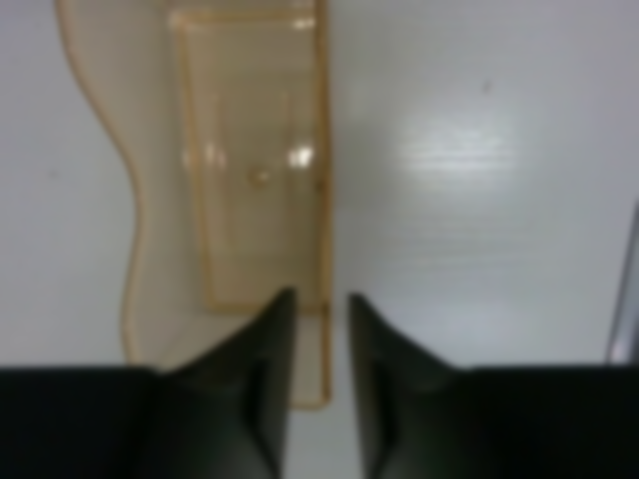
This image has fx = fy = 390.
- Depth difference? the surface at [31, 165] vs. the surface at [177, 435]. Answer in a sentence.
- Seen from the camera, the surface at [31, 165] lies further off than the surface at [177, 435] by about 15.5 centimetres.
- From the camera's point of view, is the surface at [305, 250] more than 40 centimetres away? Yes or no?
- no
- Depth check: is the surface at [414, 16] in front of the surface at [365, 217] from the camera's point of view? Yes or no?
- yes
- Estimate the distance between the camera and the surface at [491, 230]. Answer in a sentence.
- The range from the camera to the surface at [491, 230] is 18.6 centimetres.
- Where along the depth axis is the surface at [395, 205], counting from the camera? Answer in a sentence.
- The image puts the surface at [395, 205] at a depth of 18.6 centimetres.
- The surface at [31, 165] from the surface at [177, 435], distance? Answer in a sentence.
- The actual distance between the surface at [31, 165] and the surface at [177, 435] is close to 21.3 centimetres.
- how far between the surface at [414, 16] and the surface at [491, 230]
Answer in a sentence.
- The actual distance between the surface at [414, 16] and the surface at [491, 230] is close to 10.0 centimetres.
